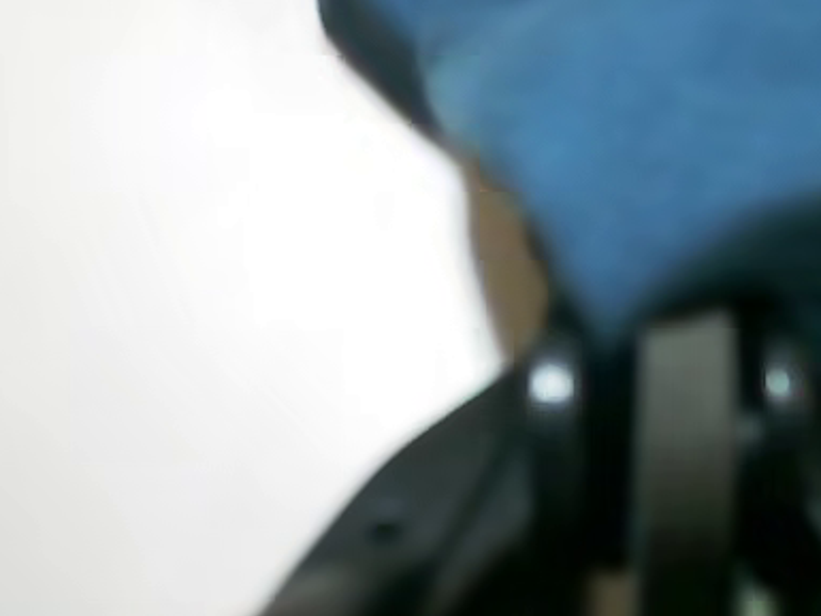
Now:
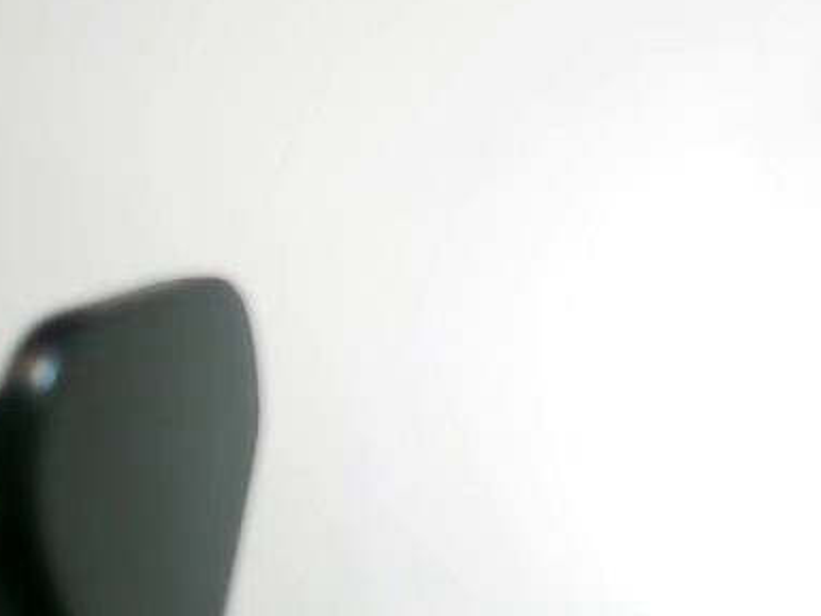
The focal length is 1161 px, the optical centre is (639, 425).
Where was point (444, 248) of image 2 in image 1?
out of view
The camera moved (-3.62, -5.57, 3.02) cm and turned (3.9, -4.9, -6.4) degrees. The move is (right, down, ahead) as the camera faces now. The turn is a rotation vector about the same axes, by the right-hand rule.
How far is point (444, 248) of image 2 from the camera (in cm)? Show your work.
In image 1: out of view, so can't triangulate
Estimated depth: about 23.2 cm
